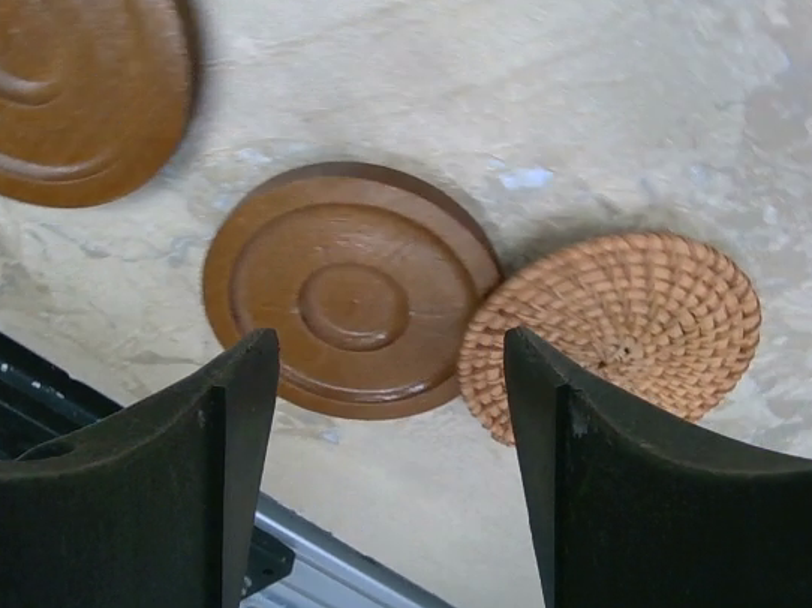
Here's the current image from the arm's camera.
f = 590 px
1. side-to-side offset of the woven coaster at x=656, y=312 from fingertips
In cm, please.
Should be 9.0 cm right.
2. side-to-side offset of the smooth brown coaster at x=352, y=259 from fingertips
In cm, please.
Should be 1.3 cm left.
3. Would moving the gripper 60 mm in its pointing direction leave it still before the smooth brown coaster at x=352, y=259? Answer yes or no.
No.
